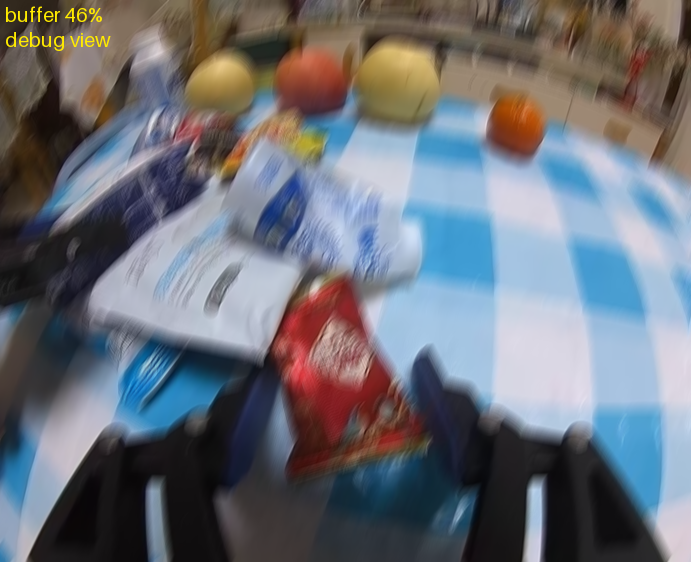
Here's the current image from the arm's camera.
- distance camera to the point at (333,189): 13.4 cm
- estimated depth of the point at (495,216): 18.2 cm
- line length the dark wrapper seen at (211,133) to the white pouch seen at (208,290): 17.2 cm
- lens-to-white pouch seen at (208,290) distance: 10.6 cm
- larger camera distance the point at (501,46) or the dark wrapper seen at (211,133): the point at (501,46)
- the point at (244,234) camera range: 13.5 cm
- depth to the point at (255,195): 10.9 cm
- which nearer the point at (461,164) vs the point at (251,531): the point at (251,531)
